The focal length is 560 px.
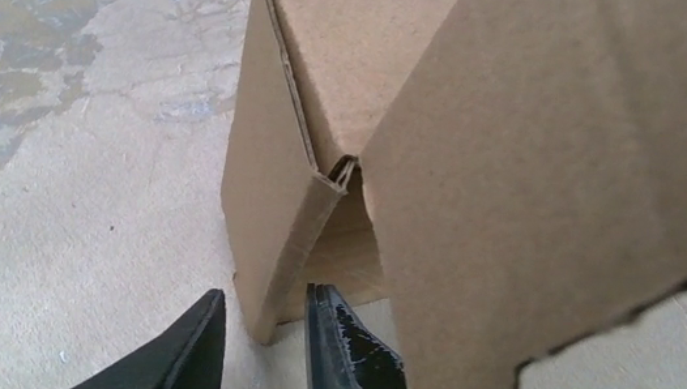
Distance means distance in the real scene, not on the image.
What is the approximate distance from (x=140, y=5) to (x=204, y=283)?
144 mm

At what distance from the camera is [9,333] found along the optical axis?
0.154 meters

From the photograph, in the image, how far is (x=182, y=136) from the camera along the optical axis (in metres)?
0.209

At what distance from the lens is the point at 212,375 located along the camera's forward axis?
0.120 m

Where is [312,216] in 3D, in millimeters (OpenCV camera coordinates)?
(-6, 4, 105)

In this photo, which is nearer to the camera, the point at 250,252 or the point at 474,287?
the point at 474,287

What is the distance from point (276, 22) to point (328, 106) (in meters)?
0.023

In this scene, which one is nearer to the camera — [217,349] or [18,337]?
[217,349]

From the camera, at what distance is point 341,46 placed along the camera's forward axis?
10.4 centimetres

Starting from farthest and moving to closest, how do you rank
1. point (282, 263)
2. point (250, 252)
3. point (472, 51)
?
point (250, 252) → point (282, 263) → point (472, 51)

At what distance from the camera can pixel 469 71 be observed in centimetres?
7.3

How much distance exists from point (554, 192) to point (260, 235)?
83 mm

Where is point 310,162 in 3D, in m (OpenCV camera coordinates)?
(-0.006, -0.006, 0.098)

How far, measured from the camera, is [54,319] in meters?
0.159

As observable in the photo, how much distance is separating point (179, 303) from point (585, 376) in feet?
0.426

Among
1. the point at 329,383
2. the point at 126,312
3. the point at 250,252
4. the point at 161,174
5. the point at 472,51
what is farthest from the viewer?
the point at 161,174

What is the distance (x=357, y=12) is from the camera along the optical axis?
10.9 cm

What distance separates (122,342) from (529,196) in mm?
134

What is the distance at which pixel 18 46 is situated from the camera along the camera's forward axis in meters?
0.221

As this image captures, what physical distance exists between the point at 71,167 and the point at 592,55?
180 millimetres

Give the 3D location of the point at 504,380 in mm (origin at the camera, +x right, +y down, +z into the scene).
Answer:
(20, 23, 70)

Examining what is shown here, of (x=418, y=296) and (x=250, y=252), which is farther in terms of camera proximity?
(x=250, y=252)

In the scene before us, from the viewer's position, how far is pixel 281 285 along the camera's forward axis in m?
0.130
